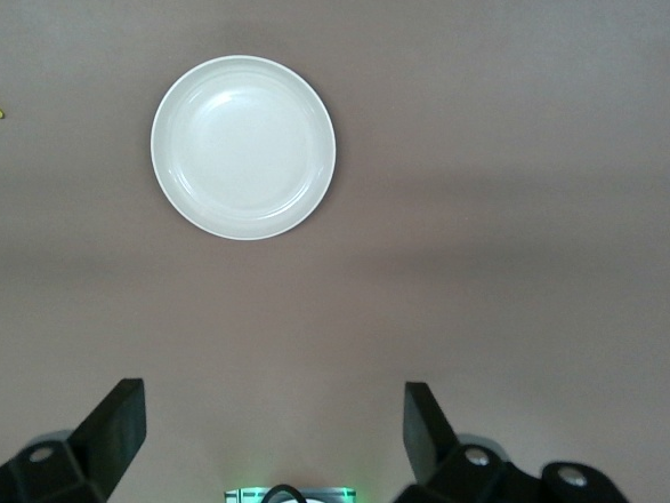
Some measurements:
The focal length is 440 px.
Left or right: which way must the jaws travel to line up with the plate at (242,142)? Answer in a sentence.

Aligning the TCP with the plate at (242,142) requires a shift to the left.

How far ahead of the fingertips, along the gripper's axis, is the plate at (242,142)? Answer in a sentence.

In the pointing direction, the distance still to close between the jaws and the plate at (242,142) is 34.5cm.

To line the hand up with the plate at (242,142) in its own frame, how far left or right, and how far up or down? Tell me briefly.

Move the gripper 5.8cm to the left and 11.9cm up.

